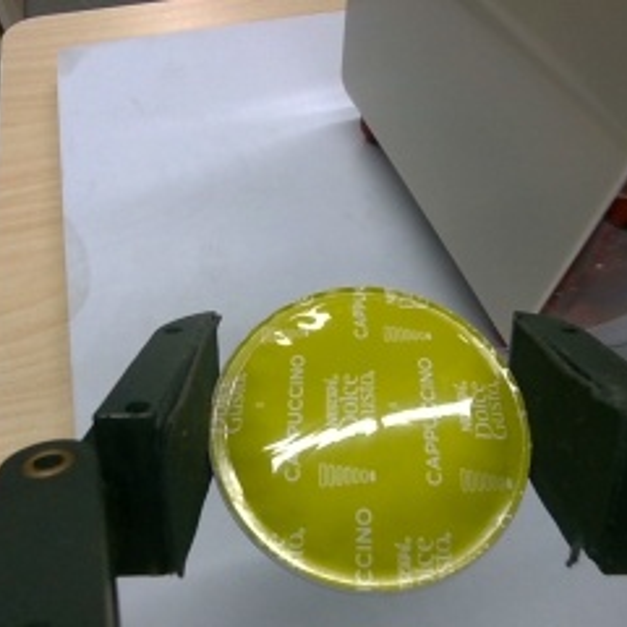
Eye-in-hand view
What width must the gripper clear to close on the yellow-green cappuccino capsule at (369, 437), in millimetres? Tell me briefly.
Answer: The real width of the yellow-green cappuccino capsule at (369, 437) is roughly 45mm.
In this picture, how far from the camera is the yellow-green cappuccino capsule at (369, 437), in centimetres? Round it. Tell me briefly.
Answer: The distance from the camera to the yellow-green cappuccino capsule at (369, 437) is 8cm.
